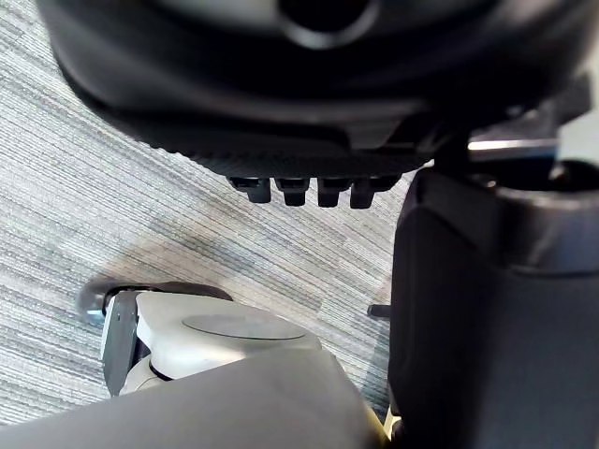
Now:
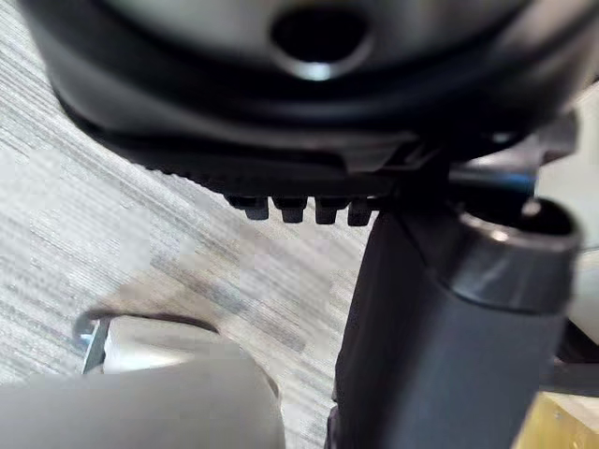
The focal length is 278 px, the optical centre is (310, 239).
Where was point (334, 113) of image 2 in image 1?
moved
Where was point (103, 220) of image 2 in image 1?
[87, 181]
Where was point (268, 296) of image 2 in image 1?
[279, 256]
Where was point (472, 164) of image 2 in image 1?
moved
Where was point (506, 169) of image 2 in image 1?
moved
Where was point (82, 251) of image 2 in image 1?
[70, 217]
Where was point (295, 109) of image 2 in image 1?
moved
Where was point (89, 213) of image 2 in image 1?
[70, 174]
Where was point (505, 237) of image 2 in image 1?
moved
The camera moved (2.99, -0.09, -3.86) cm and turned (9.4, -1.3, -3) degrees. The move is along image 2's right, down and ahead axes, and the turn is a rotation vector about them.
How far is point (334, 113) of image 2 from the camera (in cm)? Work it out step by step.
Same point in image 1: it moved, so can't triangulate
Estimated depth: about 4.5 cm
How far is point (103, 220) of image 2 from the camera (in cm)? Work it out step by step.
Same point in image 1: (87, 181)
Lens distortion: small
Corrected for the turn = (87, 181) rotated by (-9.4, 1.3, 3) degrees = (104, 217)
Shift in y = 217 - 220 = -3 px, too small to triangulate
Estimated depth: about 40.4 cm
